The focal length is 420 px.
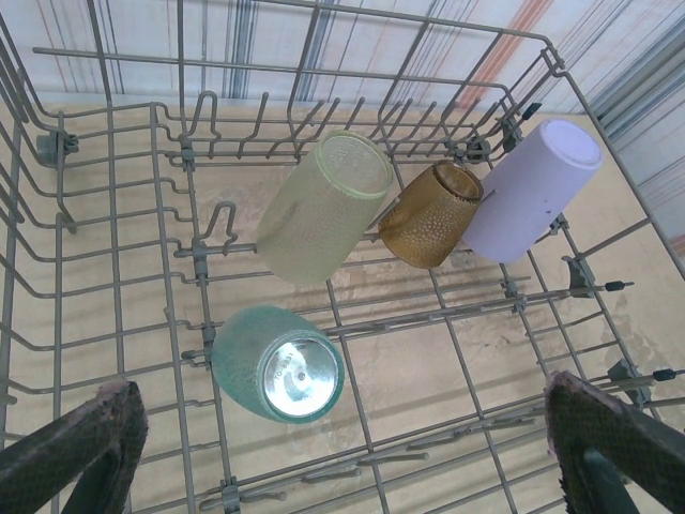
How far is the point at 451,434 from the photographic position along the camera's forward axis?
0.35 meters

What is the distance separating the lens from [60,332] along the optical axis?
29.8 centimetres

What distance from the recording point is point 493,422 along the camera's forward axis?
1.176ft

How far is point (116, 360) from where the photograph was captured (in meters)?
0.33

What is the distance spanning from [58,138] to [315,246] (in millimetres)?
248

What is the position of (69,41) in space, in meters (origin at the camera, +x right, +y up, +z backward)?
(-0.263, 0.208, -0.403)

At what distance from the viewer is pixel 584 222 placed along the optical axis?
0.58 m

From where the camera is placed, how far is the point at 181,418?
0.851 feet

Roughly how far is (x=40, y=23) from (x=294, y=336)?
1.277ft

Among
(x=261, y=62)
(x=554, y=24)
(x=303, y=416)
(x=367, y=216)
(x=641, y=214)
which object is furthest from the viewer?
(x=641, y=214)

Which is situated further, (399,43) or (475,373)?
(399,43)

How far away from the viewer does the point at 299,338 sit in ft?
0.79

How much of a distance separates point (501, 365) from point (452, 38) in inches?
15.67

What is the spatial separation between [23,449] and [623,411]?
9.7cm

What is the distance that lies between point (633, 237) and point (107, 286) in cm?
66.5

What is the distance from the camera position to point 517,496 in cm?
37.5

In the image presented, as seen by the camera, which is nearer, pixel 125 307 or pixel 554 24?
pixel 125 307

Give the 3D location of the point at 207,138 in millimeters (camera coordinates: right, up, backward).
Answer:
(-131, 115, -414)

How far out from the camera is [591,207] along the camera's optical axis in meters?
0.60

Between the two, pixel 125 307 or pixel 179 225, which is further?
pixel 179 225

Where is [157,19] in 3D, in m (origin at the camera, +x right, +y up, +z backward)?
(-0.178, 0.232, -0.408)

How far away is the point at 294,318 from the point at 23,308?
22.6 centimetres

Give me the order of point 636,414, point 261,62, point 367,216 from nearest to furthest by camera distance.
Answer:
1. point 636,414
2. point 367,216
3. point 261,62
